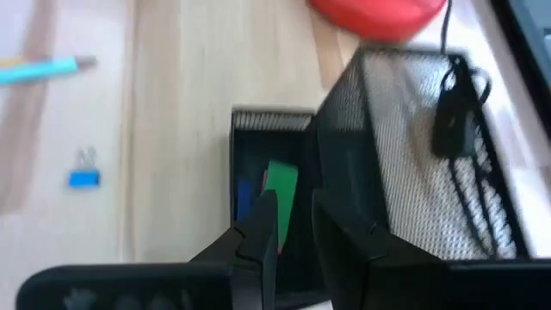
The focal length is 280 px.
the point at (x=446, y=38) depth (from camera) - 26.9 centimeters.
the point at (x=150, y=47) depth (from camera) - 21.1 centimeters.
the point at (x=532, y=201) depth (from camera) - 22.8 centimeters.
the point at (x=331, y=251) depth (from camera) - 8.6 centimeters.
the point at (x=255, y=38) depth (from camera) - 23.0 centimeters.
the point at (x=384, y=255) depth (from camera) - 6.1 centimeters.
